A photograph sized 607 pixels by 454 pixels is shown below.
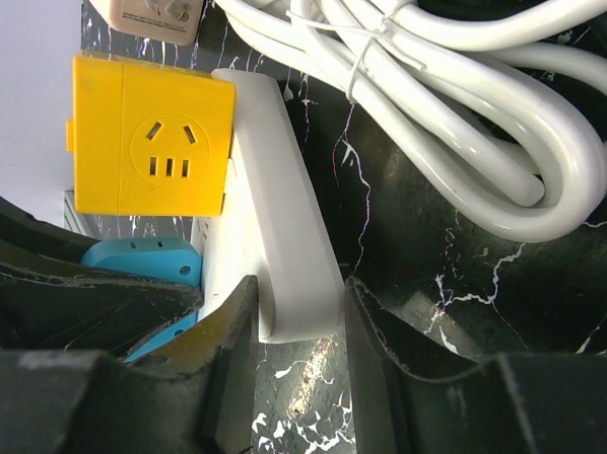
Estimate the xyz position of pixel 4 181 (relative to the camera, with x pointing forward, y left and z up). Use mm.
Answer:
(590, 443, 67)

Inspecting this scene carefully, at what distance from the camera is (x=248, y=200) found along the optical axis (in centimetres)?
15.4

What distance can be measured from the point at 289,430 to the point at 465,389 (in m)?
0.208

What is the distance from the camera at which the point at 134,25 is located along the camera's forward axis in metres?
0.244

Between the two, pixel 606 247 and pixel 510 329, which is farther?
pixel 510 329

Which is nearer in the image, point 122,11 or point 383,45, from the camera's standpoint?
point 383,45

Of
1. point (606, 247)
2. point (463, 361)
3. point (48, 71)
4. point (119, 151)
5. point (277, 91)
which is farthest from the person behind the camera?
point (48, 71)

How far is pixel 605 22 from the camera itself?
102 millimetres

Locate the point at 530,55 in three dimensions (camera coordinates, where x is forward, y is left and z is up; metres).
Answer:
(0.105, -0.061, 0.046)

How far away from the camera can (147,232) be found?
1.220 feet

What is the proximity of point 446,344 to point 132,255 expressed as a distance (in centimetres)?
14.2

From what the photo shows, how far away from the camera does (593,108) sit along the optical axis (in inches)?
4.15

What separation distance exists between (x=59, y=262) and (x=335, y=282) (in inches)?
4.55

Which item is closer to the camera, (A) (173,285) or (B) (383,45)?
(B) (383,45)

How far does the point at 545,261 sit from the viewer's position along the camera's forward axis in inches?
4.61

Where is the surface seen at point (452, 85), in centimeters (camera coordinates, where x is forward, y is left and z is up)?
(10.4, -3.9, 3.7)

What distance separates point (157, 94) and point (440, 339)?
0.448 ft

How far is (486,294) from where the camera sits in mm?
132

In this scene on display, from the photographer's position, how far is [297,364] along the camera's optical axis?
0.700 ft

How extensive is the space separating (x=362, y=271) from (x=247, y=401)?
8.1cm

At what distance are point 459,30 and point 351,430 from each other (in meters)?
0.170

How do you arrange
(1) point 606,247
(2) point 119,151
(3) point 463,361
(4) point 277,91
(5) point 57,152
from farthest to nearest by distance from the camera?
(5) point 57,152 > (4) point 277,91 > (2) point 119,151 > (1) point 606,247 > (3) point 463,361

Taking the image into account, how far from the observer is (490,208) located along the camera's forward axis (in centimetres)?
10.2
